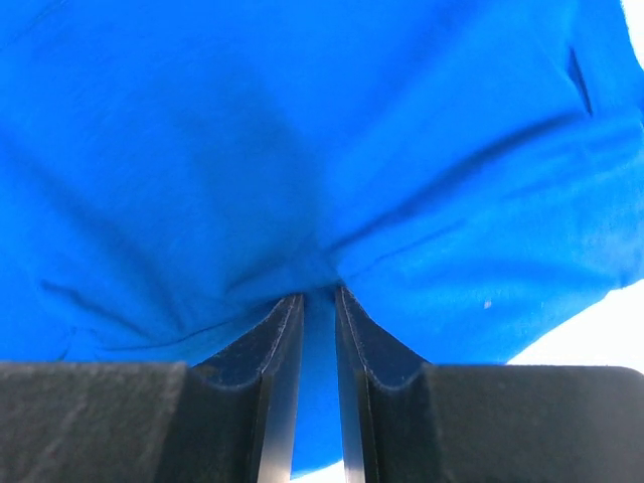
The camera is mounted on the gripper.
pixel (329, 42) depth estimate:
4.9 inches
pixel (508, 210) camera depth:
5.9 inches
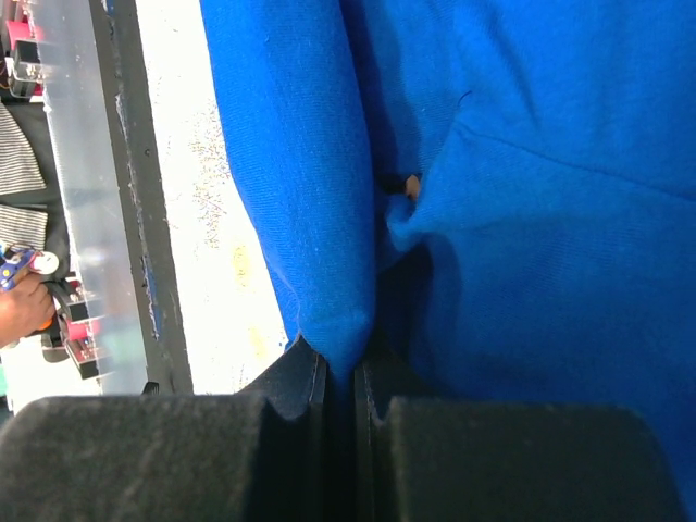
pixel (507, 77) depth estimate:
3.4 inches
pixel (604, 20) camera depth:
2.9 inches
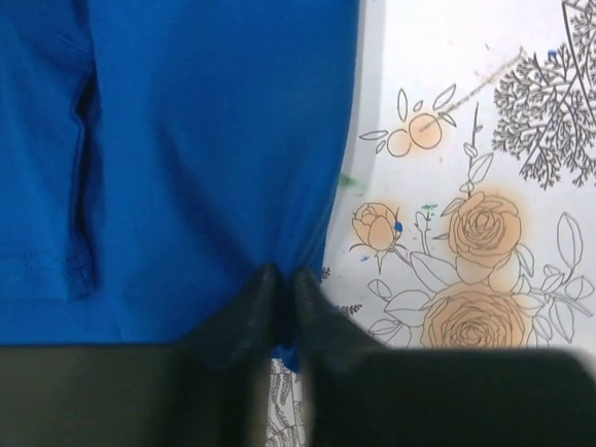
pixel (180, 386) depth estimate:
1.2 inches
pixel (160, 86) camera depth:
5.3 inches
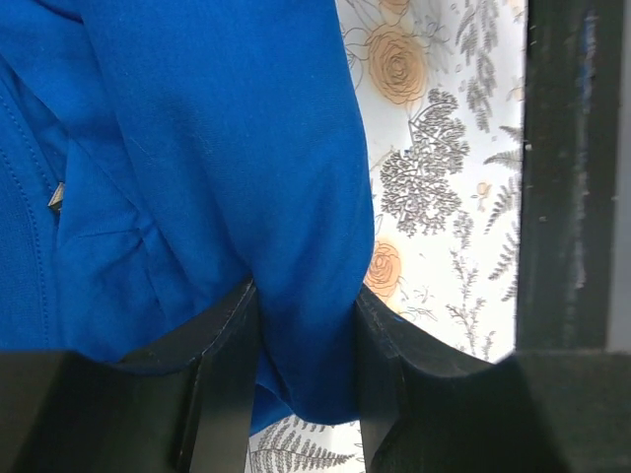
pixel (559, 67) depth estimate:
10.9 inches
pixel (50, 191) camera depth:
5.0 inches
